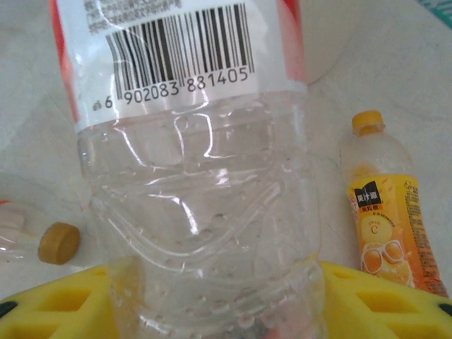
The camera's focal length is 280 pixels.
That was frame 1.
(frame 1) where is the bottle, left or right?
Right
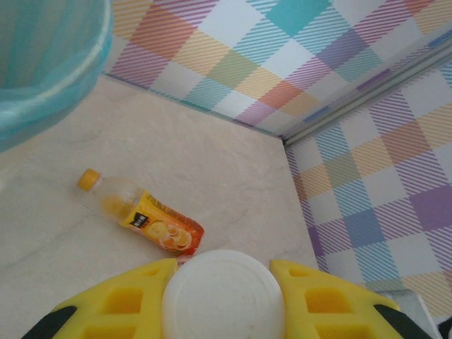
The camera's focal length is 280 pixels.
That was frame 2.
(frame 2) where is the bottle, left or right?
Left
